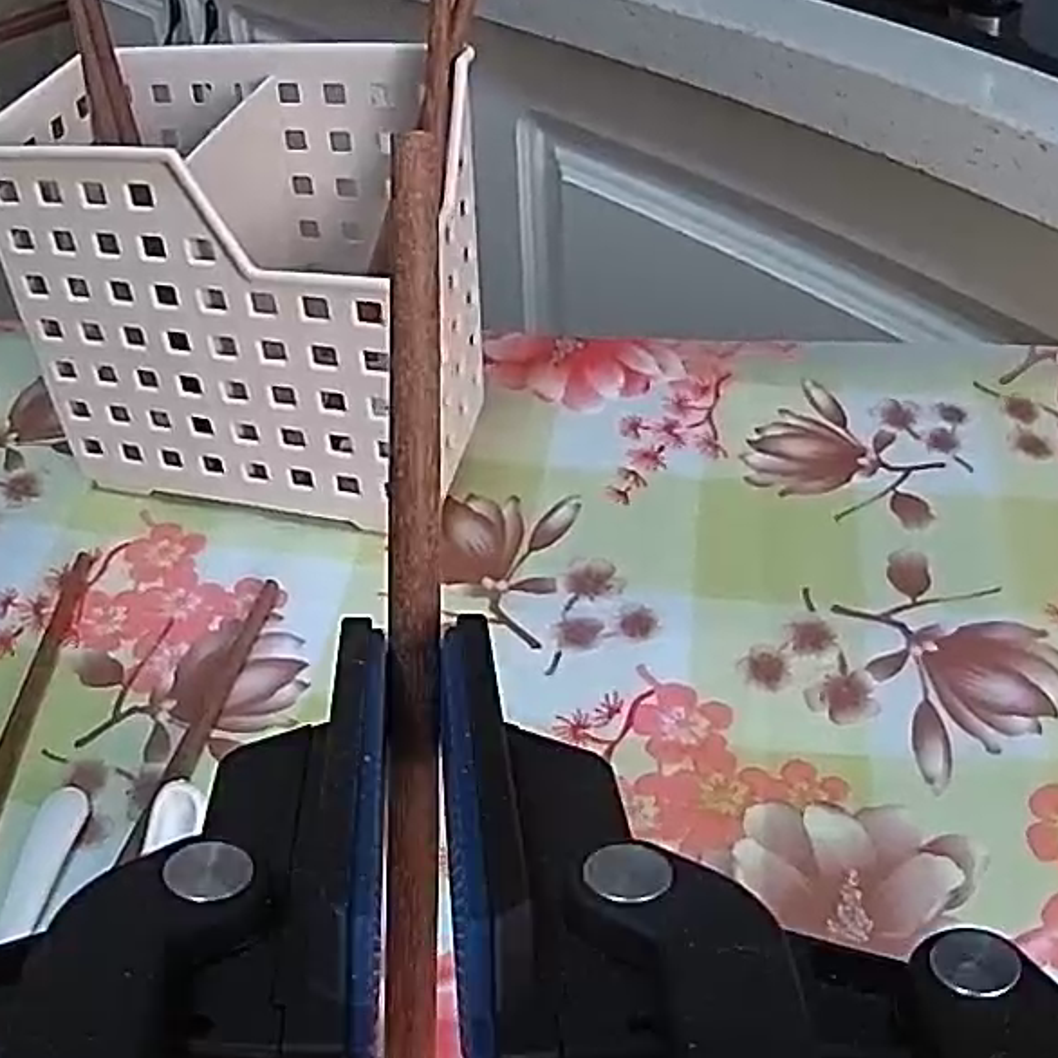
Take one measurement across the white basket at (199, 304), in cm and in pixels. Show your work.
Actual size ≈ 15.9 cm
Opposite edges: (158, 493), (195, 47)
Size in pixels = √((195 - 158)² + (493 - 47)²) = 448 px
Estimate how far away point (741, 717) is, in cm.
30.4
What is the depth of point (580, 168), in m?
0.678
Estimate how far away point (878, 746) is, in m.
0.289
